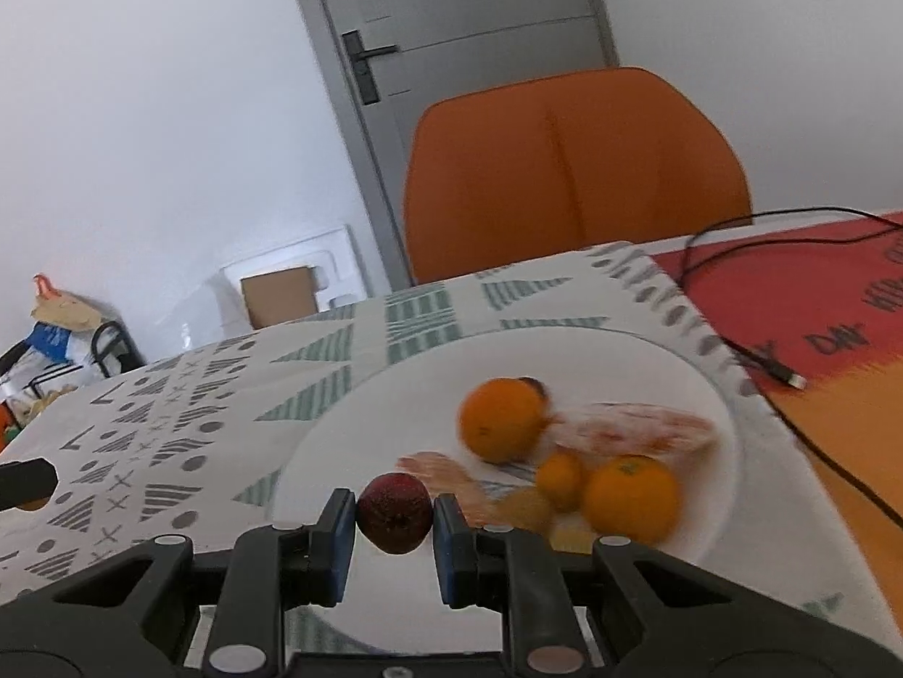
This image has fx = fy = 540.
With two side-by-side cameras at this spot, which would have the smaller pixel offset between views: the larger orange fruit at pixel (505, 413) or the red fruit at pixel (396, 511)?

The larger orange fruit

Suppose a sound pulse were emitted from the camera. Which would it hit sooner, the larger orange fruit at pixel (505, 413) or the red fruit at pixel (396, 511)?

The red fruit

